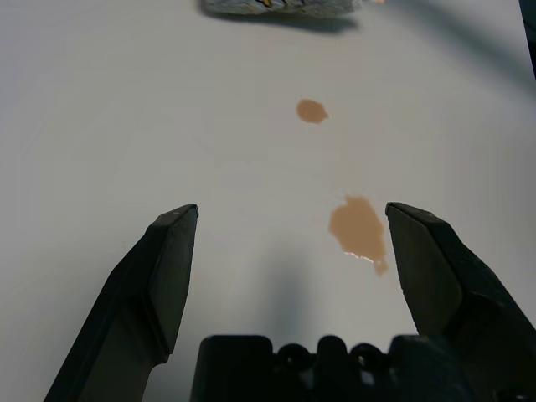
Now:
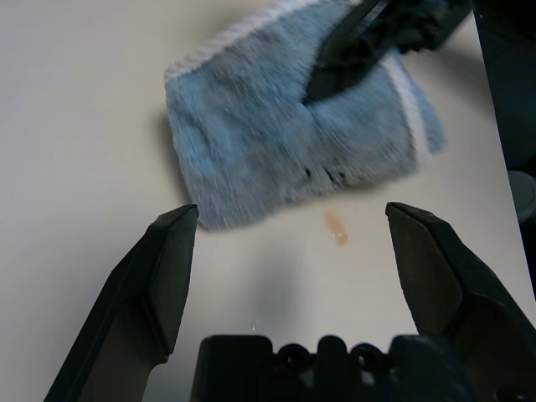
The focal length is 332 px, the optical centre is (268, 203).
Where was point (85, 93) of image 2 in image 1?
[163, 104]
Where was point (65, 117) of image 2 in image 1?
[142, 122]
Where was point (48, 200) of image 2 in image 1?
[117, 192]
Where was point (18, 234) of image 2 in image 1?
[87, 219]
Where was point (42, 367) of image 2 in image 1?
hidden
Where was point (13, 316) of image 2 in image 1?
[72, 292]
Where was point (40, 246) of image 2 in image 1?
[104, 232]
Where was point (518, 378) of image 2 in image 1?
on the gripper
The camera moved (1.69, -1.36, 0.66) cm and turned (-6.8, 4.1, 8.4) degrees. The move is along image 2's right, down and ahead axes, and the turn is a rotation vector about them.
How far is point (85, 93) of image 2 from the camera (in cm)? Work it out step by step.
In image 1: (163, 104)
Lens distortion: small
Without the rotation = (163, 104) rotated by (6.8, -4.1, -8.4) degrees = (114, 76)
Disparity in x = 114 − 85 = 29 px
Pixels from centre = 114 − 268 = -154 px
Depth = (focal length × move right − pixels from centre × move ahead) ÷ disparity = (332 × 1.69 − (-154) × 0.66) ÷ 29 = (561.08 − (-101.64)) ÷ 29 = 662.72 ÷ 29 = 22.9 cm
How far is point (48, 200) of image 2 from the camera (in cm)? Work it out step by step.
In image 1: (117, 192)
Lens distortion: small
Without the rotation = (117, 192) rotated by (6.8, -4.1, -8.4) degrees = (83, 176)
Disparity in x = 83 − 48 = 35 px
Pixels from centre = 83 − 268 = -185 px
Depth = (focal length × move right − pixels from centre × move ahead) ÷ disparity = (332 × 1.69 − (-185) × 0.66) ÷ 35 = (561.08 − (-122.1)) ÷ 35 = 683.18 ÷ 35 = 19.5 cm
